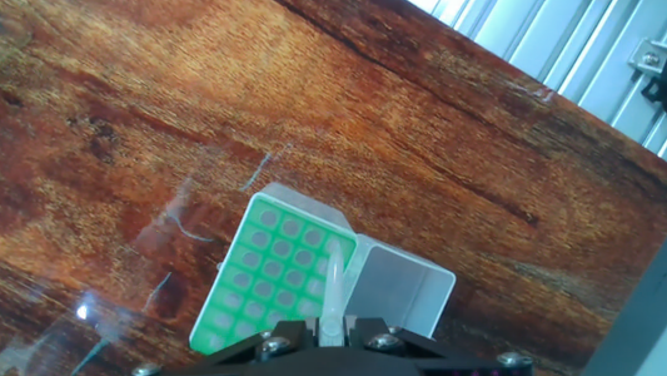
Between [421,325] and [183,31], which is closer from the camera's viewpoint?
[421,325]

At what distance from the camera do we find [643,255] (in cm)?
57.0

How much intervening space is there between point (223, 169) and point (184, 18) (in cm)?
14.6

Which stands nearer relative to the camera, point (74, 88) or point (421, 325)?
point (421, 325)

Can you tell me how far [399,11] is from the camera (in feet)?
1.751

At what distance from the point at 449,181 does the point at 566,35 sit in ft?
0.592

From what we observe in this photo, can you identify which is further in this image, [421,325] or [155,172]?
[155,172]

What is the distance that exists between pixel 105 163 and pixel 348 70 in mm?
247

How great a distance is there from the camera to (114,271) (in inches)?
21.73

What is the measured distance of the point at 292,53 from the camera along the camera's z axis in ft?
1.753

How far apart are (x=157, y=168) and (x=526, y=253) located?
1.217 ft

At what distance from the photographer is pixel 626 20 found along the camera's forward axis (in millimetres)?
546

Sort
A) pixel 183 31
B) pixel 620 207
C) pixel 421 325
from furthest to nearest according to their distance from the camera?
1. pixel 620 207
2. pixel 183 31
3. pixel 421 325

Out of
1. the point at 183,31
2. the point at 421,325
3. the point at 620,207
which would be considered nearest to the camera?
the point at 421,325

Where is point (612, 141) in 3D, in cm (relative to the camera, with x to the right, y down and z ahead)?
(27.5, -4.6, 55.6)

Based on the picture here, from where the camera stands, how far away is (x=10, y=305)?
552mm

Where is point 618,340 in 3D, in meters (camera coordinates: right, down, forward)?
(0.349, 0.186, 0.697)

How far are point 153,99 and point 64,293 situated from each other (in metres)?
0.206

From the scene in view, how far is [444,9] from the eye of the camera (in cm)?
53.8

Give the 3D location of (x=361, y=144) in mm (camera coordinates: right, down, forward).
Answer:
(27, -42, 547)

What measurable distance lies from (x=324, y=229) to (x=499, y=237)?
0.738 feet

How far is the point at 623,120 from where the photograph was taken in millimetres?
557

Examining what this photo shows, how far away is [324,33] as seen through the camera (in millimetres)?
533
